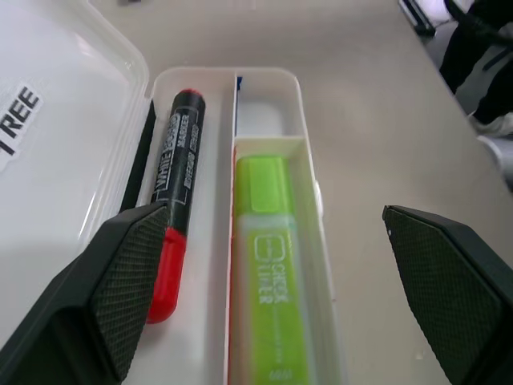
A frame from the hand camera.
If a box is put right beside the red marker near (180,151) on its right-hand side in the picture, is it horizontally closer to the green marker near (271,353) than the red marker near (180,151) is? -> yes
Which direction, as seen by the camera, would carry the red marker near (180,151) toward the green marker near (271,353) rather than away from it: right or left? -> right
